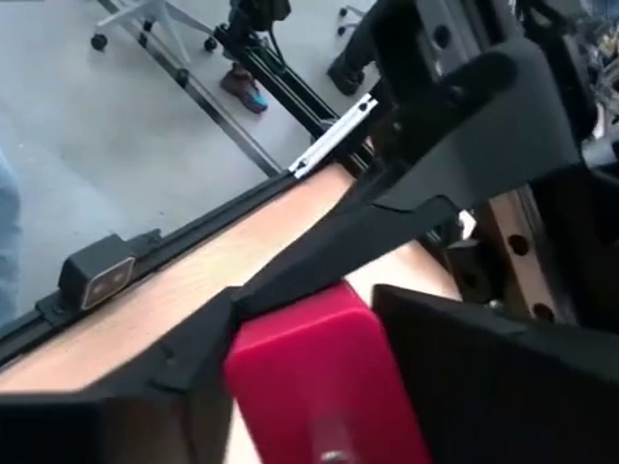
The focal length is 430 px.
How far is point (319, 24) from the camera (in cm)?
315.3
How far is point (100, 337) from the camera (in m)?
0.33
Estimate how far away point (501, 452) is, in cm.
5.7
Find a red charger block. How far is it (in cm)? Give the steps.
Pixel: (314, 381)
Endpoints: (247, 426), (397, 371)
Span in pixels = sqrt((397 - 247)^2 + (426 - 371)^2) = 160 px
Actual span: about 3.1 cm
Distance = focal length * actual span / span in pixels = 430 * 3.1 / 160 = 8.3 cm
